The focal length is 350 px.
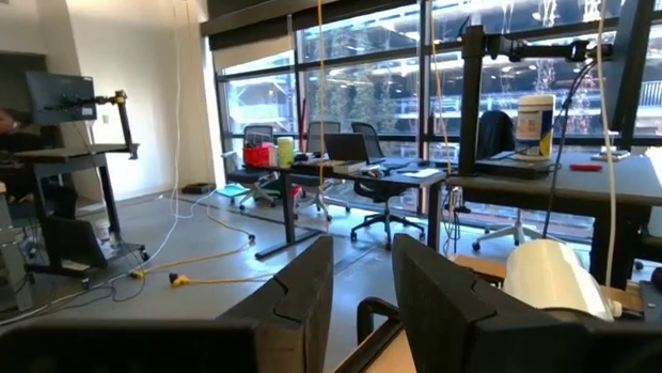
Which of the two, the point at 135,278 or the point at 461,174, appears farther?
the point at 135,278

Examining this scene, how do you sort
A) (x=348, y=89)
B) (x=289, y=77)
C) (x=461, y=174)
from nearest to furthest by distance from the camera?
(x=461, y=174) < (x=348, y=89) < (x=289, y=77)

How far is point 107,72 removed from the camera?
13.336ft

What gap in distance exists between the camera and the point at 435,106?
135.54 inches

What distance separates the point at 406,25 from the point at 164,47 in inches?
124.47

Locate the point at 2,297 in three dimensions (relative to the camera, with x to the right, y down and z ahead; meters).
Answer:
(-2.220, 0.752, 2.317)

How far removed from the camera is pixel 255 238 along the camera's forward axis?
3.415 meters

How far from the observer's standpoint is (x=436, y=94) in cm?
340.9

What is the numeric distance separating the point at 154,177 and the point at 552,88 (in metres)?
4.725

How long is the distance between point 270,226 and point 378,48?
2.225m

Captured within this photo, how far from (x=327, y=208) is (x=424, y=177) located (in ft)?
6.896

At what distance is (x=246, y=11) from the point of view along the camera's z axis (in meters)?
4.371

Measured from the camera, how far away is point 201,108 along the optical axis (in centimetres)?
501.3

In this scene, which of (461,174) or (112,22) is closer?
(461,174)

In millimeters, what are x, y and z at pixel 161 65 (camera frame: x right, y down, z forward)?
(-2235, -1593, 4561)

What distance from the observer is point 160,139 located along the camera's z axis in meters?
4.710

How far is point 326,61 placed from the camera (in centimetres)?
407.6

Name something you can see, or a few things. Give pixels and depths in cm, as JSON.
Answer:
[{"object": "monitor", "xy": [59, 94], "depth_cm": 236.9}]
